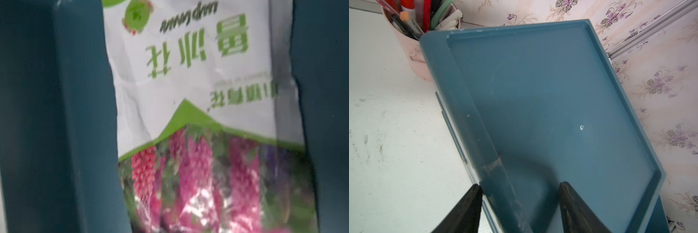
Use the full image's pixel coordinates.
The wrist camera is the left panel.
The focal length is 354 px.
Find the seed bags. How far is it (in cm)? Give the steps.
Pixel: (207, 99)
Opposite edges: (113, 83), (290, 68)
Span in the image = √((290 − 113)² + (83 − 68)²) = 178 px
Physical span ≈ 9.5 cm
Depth = focal length × physical span ÷ span in the image = 354 × 9.5 ÷ 178 = 18.9 cm
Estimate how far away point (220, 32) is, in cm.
16.9
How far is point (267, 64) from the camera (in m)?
0.158
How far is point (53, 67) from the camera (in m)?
0.235
